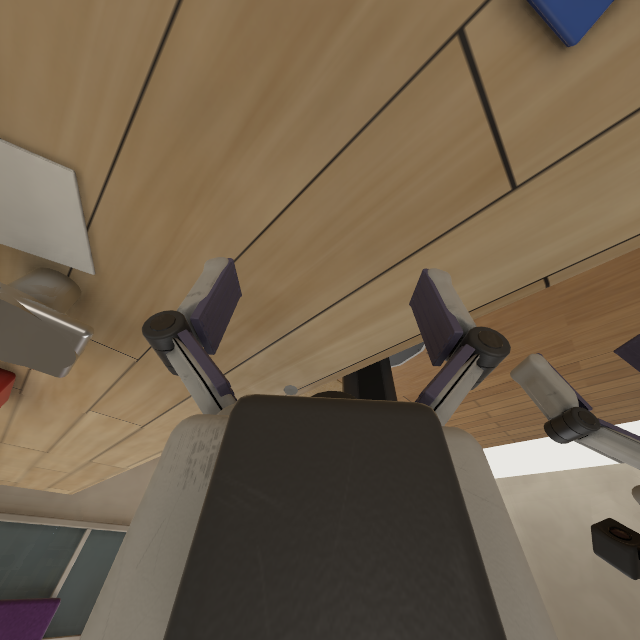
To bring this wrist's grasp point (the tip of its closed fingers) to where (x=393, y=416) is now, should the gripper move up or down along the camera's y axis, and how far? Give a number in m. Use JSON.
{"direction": "down", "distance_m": 0.035}

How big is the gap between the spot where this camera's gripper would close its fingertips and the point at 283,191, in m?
0.09

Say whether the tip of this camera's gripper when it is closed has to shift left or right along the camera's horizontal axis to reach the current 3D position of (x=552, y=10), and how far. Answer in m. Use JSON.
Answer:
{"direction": "right", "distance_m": 0.103}

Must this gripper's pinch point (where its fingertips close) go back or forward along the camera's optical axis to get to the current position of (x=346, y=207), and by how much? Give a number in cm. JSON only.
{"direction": "forward", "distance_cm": 5.2}

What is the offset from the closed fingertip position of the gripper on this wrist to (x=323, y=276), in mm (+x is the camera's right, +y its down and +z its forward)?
(0, -20, 98)

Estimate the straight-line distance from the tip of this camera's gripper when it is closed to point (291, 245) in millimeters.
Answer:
92

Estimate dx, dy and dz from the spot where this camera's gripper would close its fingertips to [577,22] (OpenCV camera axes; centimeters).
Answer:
(11.7, -11.9, -1.9)

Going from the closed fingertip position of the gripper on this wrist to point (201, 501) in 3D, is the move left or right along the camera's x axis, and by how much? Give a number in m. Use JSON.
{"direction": "left", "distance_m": 0.025}

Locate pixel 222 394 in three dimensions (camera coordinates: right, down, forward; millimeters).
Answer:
(-31, 24, 79)

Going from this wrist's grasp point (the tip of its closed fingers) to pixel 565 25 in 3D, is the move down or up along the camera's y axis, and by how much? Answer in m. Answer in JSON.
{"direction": "up", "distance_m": 0.118}

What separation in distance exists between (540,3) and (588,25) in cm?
2.7

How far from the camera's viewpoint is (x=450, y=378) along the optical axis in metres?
0.08

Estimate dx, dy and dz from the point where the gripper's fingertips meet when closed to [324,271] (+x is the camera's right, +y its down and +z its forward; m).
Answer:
(0.000, -0.024, 0.094)

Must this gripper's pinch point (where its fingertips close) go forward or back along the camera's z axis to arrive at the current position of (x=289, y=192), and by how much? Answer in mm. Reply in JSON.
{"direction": "forward", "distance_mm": 46}

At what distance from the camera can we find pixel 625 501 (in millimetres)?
2826

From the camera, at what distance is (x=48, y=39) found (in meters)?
0.13

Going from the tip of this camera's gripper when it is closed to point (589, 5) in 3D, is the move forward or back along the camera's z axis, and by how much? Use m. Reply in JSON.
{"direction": "back", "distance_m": 0.023}

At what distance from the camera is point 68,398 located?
44.1 centimetres
